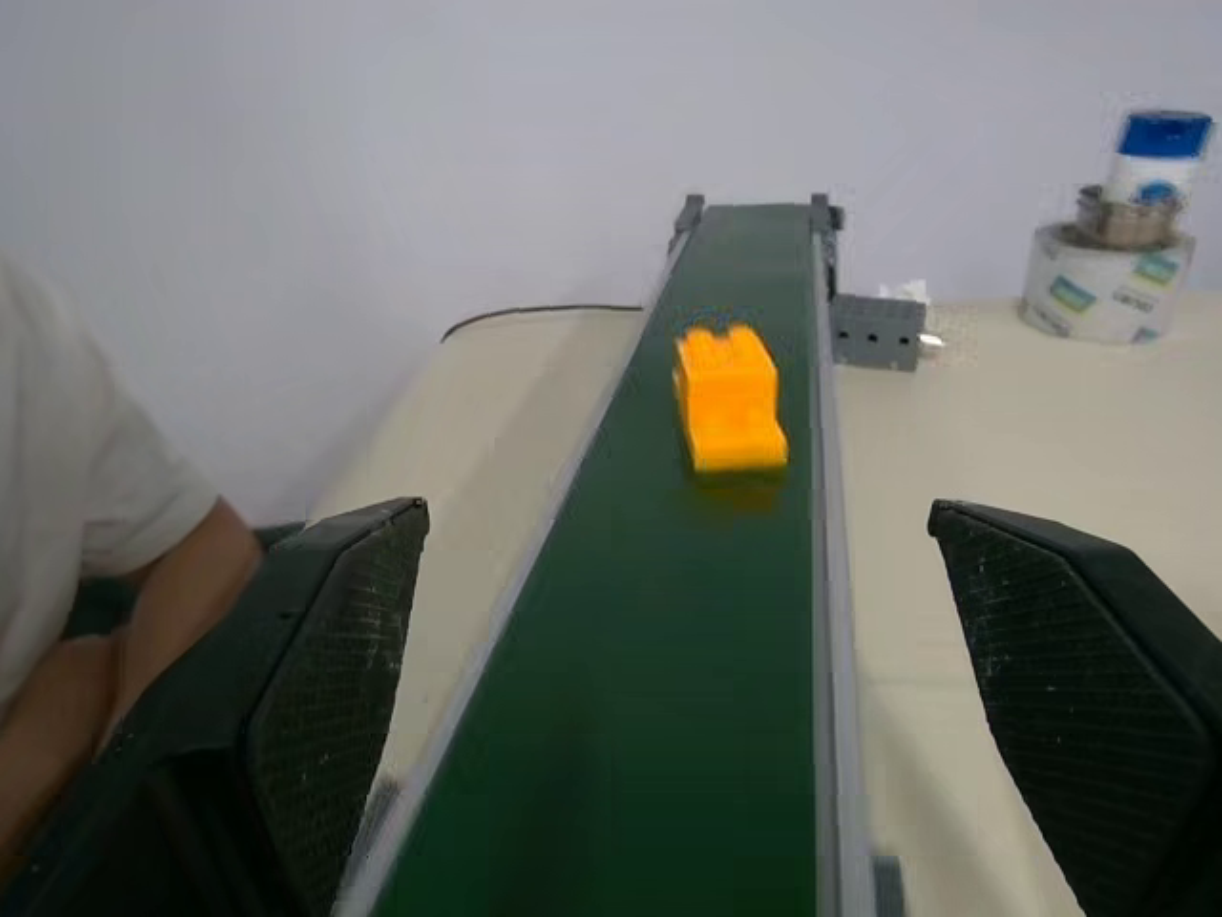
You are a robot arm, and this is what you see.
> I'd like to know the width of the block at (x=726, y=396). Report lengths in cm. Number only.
3.2
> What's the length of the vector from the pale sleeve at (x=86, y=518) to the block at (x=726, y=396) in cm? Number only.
52.3
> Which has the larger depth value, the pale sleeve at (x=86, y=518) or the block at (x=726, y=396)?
pale sleeve
